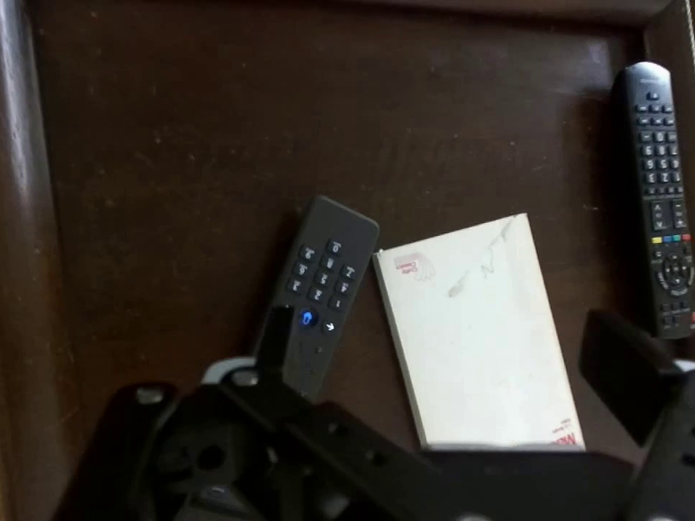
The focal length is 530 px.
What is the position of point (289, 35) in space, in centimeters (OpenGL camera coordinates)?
(-3.5, 13.6, -32.1)

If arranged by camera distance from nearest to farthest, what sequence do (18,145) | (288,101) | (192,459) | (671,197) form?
(192,459) < (18,145) < (288,101) < (671,197)

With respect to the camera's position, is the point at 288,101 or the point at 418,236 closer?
the point at 288,101

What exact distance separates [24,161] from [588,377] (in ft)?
0.835

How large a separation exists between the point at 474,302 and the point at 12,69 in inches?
11.56

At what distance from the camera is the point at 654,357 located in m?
0.129

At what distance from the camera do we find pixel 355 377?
327mm

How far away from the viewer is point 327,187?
326mm

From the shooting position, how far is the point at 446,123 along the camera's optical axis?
0.362m

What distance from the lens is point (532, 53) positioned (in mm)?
394

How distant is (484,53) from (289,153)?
16.6cm

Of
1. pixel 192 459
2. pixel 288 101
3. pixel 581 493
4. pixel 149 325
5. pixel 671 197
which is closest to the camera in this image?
pixel 581 493

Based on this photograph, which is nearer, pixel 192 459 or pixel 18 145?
pixel 192 459

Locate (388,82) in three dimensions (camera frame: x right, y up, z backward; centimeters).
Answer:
(2.6, 11.6, -34.6)

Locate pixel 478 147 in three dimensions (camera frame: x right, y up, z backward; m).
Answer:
(0.091, 0.078, -0.371)

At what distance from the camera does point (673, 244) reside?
40.5cm

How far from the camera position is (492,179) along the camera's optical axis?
1.228 ft

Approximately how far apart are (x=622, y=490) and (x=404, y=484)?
0.115 feet

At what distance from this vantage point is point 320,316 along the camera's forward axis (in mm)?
285

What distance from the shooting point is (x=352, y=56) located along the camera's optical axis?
337 mm

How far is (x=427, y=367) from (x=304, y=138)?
0.541 ft

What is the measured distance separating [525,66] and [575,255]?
144mm
